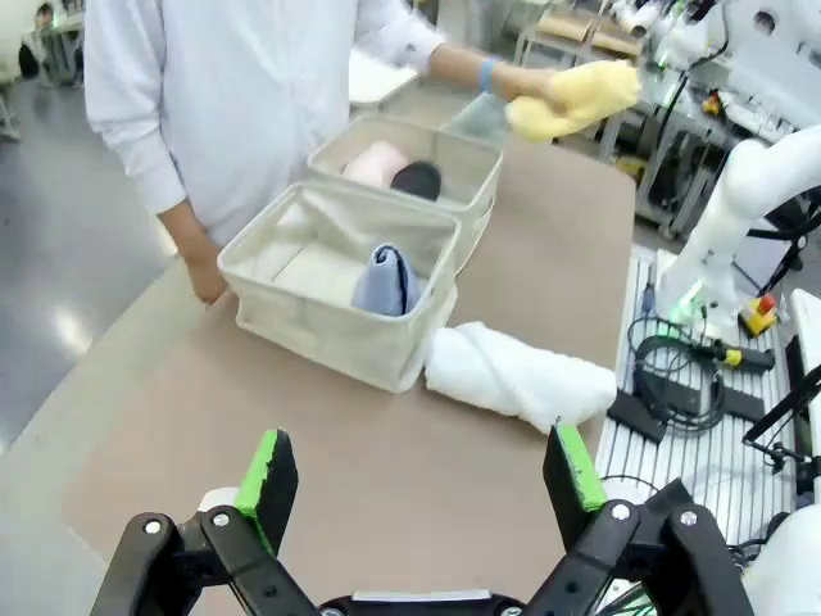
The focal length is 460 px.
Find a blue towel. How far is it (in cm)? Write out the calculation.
Pixel: (386, 289)
Edges: (377, 313), (404, 259)
Apparent size = √((404 − 377)² + (313 − 259)²) = 60 px
True size ≈ 6.8 cm
Distance from the camera = focal length × true size / apparent size = 460 × 6.8 / 60 = 52.1 cm
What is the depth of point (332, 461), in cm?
53.6
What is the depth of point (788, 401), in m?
0.560
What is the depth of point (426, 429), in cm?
57.4
